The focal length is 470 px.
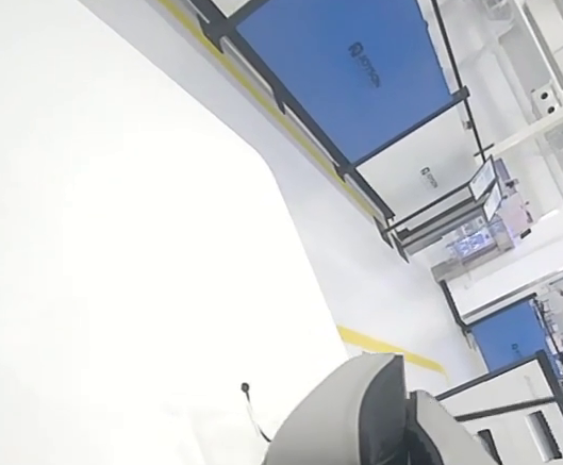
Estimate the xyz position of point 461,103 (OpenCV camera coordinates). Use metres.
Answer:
(1.018, -0.676, 2.766)

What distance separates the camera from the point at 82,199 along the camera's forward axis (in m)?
0.355

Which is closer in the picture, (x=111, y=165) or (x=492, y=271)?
(x=111, y=165)

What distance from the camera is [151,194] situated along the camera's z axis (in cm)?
42.1

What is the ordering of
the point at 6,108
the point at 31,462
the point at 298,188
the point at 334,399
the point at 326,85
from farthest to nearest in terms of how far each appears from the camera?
1. the point at 326,85
2. the point at 298,188
3. the point at 6,108
4. the point at 31,462
5. the point at 334,399

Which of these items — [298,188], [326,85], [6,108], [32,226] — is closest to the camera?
[32,226]

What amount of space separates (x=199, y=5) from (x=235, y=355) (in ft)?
7.342

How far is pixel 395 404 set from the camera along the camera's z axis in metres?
0.108

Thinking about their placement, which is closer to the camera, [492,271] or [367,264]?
[367,264]

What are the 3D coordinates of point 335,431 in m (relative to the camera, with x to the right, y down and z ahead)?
(0.011, 0.042, 0.094)

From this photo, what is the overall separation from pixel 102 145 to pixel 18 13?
8.4cm

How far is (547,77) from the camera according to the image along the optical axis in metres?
4.588

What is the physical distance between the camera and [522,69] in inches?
186.41

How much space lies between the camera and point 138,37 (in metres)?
1.916

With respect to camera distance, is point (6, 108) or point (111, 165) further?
point (111, 165)

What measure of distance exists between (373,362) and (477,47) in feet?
17.817

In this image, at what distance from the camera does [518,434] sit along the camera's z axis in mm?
786

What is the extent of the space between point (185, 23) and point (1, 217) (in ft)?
7.026

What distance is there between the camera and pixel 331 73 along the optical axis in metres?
2.593

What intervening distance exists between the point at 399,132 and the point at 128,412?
108.77 inches

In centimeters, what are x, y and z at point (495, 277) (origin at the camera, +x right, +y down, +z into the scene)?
(149.2, 29.3, 311.6)

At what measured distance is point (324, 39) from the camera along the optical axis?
8.139 ft

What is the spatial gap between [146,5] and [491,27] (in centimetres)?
395.7
